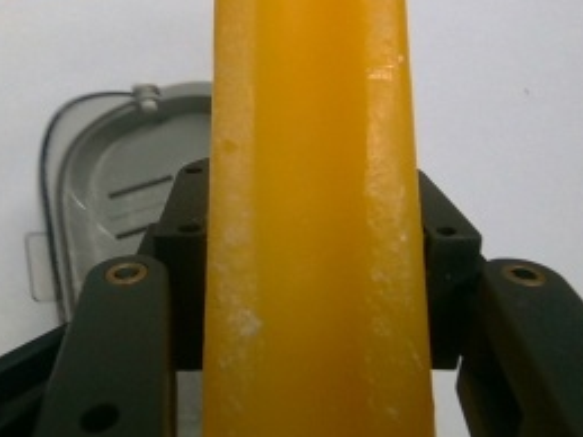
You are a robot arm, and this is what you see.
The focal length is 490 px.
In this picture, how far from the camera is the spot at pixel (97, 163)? Roughly 18.0 centimetres.
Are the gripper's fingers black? Yes, they are black.
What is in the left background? It is a gray plastic object with rounded corners and dark slots.
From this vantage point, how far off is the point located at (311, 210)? It's about 7.5 centimetres away.
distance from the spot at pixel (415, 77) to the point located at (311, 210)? Just about 20.8 centimetres.
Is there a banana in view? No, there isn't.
